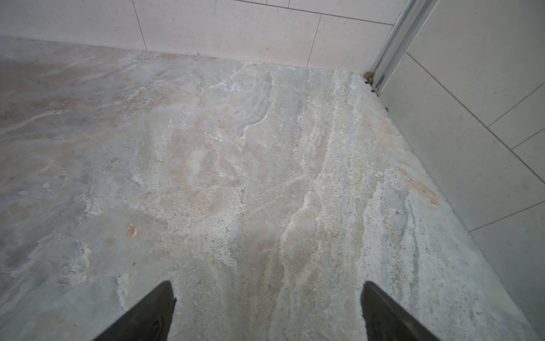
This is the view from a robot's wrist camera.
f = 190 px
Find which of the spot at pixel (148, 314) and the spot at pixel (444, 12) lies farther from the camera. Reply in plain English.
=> The spot at pixel (444, 12) is further away.
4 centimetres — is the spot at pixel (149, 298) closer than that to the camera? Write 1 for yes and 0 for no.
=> 0
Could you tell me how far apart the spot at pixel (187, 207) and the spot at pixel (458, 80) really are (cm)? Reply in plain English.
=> ~39.5 centimetres
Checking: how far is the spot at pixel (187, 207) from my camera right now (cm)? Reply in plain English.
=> The camera is 18.2 centimetres from the spot at pixel (187, 207).
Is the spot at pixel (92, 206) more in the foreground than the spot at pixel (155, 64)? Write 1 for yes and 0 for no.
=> 1
